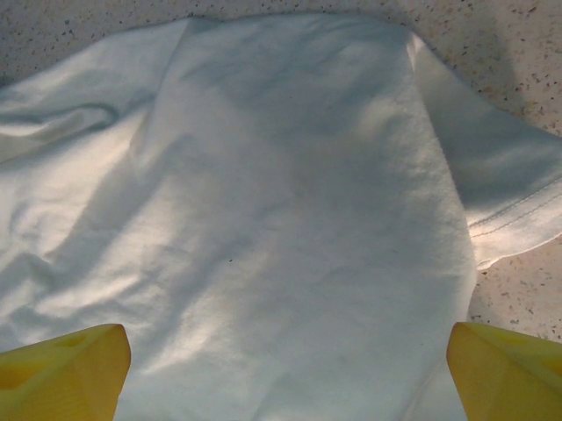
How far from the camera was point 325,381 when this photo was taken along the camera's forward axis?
194 mm

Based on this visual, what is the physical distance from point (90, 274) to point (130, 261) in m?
0.04

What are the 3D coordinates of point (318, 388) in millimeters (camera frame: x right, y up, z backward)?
(20, -99, -194)

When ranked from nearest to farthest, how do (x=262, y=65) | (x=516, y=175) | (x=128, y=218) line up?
(x=516, y=175) < (x=262, y=65) < (x=128, y=218)

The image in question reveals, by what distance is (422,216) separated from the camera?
0.605 feet

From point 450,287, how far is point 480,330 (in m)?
0.10

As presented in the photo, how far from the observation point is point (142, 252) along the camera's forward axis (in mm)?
233

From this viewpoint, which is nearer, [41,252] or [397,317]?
[397,317]

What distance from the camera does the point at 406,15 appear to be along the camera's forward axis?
7.60 inches

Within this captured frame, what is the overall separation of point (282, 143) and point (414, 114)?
0.08 meters

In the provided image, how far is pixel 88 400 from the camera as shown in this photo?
0.252 ft

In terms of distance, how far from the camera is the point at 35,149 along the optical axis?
10.45 inches

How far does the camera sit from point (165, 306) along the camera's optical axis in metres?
0.23

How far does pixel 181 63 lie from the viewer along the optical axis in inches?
9.16

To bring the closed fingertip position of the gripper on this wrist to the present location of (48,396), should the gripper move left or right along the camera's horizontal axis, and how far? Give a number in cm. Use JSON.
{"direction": "left", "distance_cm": 4.6}

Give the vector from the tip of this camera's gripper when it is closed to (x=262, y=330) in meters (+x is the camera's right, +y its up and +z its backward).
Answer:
(-0.013, -0.035, -0.113)

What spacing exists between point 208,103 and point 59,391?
0.625 feet

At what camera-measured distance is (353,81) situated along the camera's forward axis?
199 mm

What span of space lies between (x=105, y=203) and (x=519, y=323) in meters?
0.26

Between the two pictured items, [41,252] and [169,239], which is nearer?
[169,239]

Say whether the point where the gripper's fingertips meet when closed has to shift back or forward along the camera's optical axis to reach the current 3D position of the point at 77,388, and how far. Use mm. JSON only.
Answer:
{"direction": "back", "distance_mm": 20}

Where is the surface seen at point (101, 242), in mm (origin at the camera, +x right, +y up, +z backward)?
(-128, -20, -243)

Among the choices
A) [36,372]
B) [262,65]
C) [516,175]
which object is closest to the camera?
[36,372]

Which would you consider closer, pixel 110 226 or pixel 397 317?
pixel 397 317

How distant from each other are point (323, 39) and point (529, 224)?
0.497 feet

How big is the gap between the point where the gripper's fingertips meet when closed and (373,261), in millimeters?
109

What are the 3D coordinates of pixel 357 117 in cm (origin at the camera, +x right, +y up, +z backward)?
(4.3, 5.6, -19.7)
